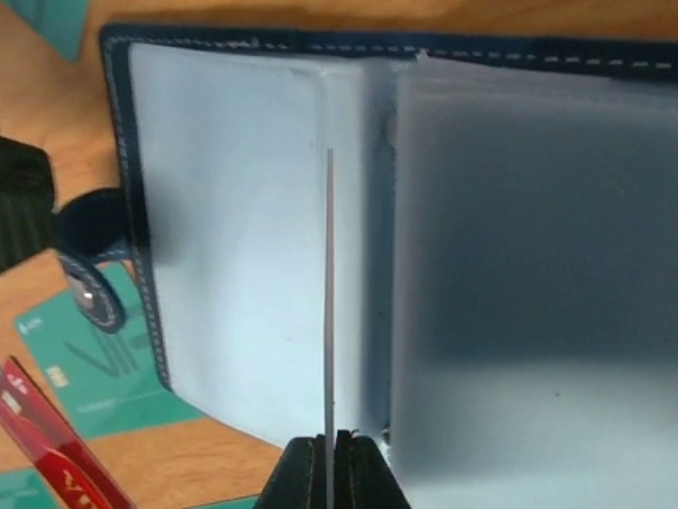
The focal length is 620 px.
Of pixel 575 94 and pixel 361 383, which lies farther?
pixel 361 383

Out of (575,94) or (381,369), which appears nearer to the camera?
(575,94)

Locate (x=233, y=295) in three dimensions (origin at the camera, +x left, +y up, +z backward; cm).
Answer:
(2.4, -1.0, -14.2)

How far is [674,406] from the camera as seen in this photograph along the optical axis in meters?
0.09

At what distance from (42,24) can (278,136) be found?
83 millimetres

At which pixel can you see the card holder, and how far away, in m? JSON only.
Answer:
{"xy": [581, 350], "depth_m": 0.098}

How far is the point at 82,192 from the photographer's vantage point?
175 mm

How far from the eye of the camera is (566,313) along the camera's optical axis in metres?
0.10

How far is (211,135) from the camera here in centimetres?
12.6

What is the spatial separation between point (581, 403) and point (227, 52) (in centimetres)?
9.0

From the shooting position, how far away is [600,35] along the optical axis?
9.1 cm

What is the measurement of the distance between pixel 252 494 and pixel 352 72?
0.453 ft

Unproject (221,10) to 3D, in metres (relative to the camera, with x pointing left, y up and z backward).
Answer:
(0.024, 0.050, -0.125)

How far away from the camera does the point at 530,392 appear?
0.348ft

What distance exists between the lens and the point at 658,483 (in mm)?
100

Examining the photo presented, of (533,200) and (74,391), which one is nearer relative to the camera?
(533,200)

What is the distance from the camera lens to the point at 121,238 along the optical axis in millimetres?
158

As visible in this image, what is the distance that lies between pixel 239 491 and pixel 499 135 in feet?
0.48
